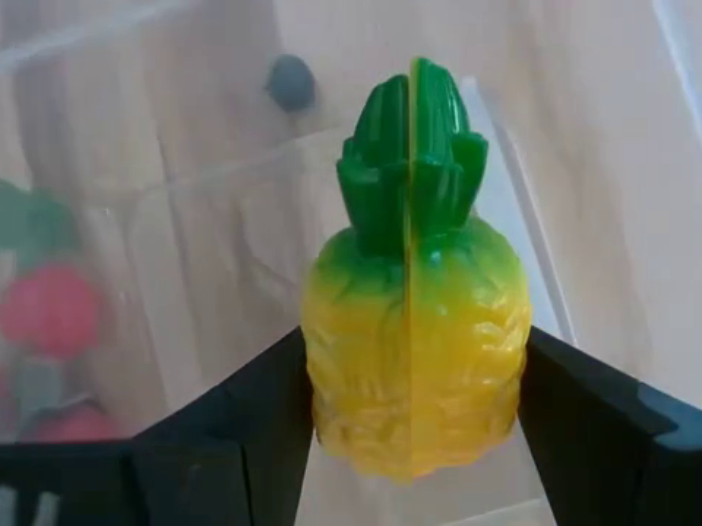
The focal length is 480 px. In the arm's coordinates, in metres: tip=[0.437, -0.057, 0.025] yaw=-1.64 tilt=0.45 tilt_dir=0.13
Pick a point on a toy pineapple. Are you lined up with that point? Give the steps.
Toy pineapple: at (416, 311)
Going straight down, the gripper lands at: (416, 346)
Error right in the image ≈ -0.001 m
Error up in the image ≈ 0.008 m
Image right, in the arm's axes = (cos(yaw), sin(yaw)) = (cos(-1.64), sin(-1.64)) = (-0.069, -0.998)
Image up, in the arm's axes = (-sin(yaw), cos(yaw)) = (0.998, -0.069)
Move = error right * image right + error up * image up = -0.001 * (-0.069, -0.998) + 0.008 * (0.998, -0.069) = (0.008, 0.000) m
New position = tip + move = (0.437, -0.057) + (0.008, 0.000) = (0.445, -0.057) m
Length of the move = sqrt(0.008^2 + 0.000^2) = 0.008 m
Lined up (within 0.02 m)? 0.008 < 0.02, so yes
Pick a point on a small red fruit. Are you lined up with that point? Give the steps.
Small red fruit: at (48, 306)
Going straight down, the gripper lands at: (416, 346)
Error right in the image ≈ -0.115 m
Error up in the image ≈ 0.008 m
Image right, in the arm's axes = (cos(yaw), sin(yaw)) = (cos(-1.64), sin(-1.64)) = (-0.069, -0.998)
Image up, in the arm's axes = (-sin(yaw), cos(yaw)) = (0.998, -0.069)
Move = error right * image right + error up * image up = -0.115 * (-0.069, -0.998) + 0.008 * (0.998, -0.069) = (0.016, 0.114) m
New position = tip + move = (0.437, -0.057) + (0.016, 0.114) = (0.453, 0.057) m
Length of the move = sqrt(0.016^2 + 0.114^2) = 0.115 m
Lined up (within 0.02 m)? 0.115 >= 0.02, so no
